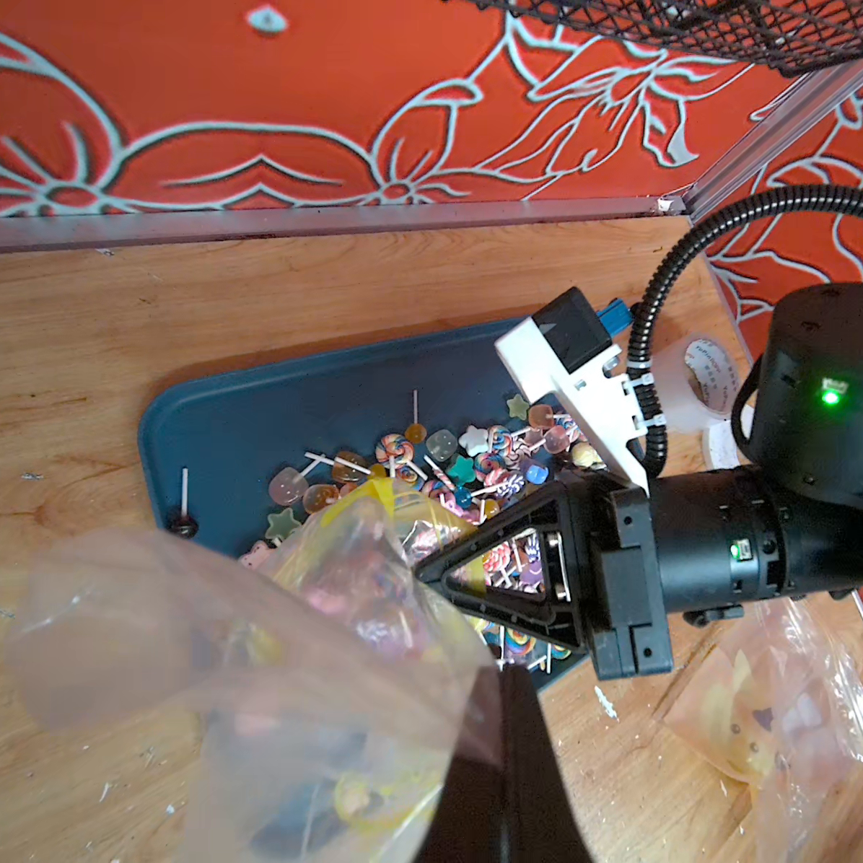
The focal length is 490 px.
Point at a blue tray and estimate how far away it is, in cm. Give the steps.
Location: (236, 425)
Edge pixels: (147, 481), (506, 410)
Span in pixels = √((506 − 147)² + (481 − 410)²) = 366 px
True span ≈ 25.8 cm
Depth = focal length × true span / span in pixels = 490 × 25.8 / 366 = 34.5 cm
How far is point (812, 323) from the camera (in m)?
0.185
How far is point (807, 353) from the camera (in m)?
0.176
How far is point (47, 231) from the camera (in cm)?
32.3
